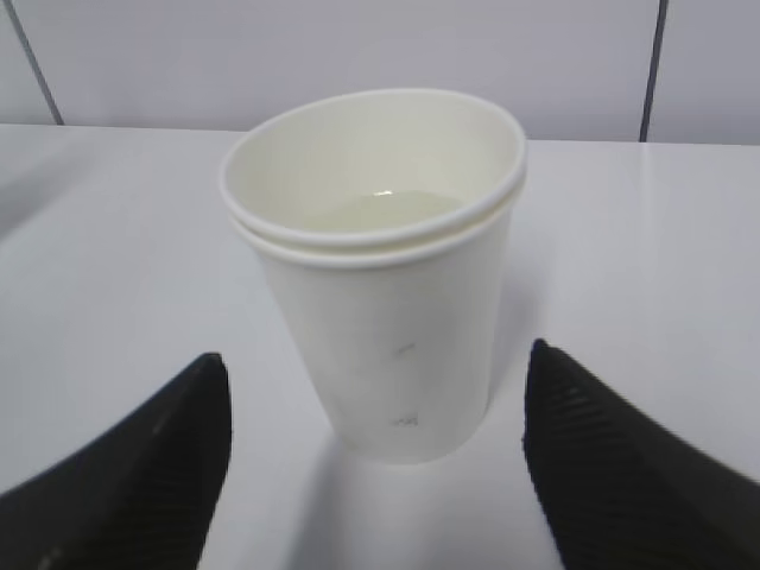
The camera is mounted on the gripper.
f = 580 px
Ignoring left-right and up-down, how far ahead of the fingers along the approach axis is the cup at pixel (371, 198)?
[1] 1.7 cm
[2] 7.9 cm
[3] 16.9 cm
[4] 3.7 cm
[2] 7.9 cm
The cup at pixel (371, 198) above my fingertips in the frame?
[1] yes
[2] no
[1] yes
